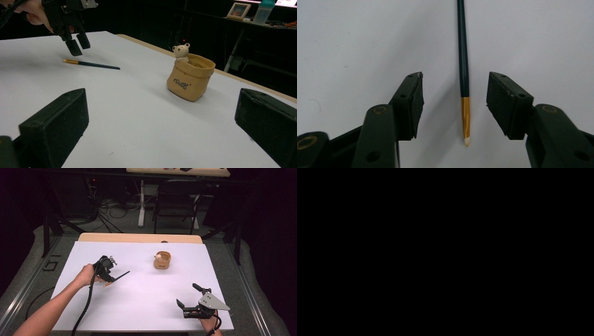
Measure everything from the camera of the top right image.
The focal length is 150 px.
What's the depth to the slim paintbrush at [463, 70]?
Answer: 13 cm
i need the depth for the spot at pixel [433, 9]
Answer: 14 cm
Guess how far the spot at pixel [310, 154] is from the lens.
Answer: 5 cm
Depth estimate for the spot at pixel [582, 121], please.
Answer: 13 cm
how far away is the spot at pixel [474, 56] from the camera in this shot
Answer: 14 cm
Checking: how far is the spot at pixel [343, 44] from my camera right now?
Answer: 14 cm
